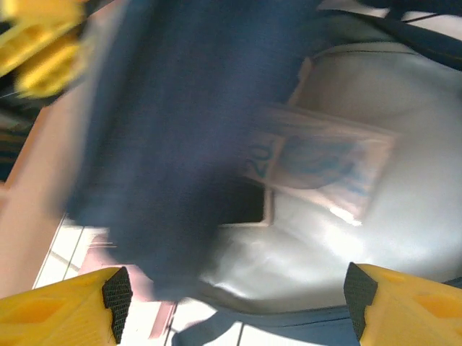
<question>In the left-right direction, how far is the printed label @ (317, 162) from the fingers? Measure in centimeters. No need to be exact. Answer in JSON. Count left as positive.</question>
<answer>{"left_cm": -8}</answer>
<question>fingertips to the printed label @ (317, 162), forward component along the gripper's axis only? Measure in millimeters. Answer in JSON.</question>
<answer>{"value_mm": 194}</answer>
